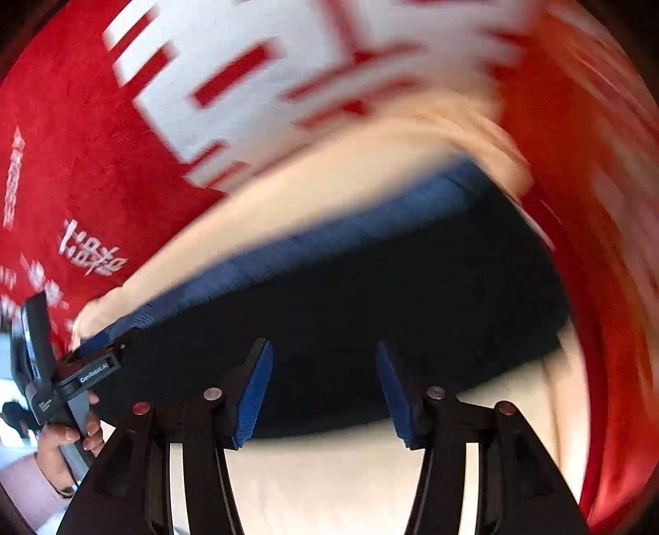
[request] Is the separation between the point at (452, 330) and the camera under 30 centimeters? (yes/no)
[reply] yes
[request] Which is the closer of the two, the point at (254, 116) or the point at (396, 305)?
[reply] the point at (396, 305)
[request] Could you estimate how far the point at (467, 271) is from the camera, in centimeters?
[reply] around 14.5 centimeters
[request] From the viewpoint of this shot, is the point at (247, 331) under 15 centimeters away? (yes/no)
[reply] no
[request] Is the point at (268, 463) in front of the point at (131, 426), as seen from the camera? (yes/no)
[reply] no
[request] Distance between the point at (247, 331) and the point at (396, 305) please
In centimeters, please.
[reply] around 11.9 centimeters
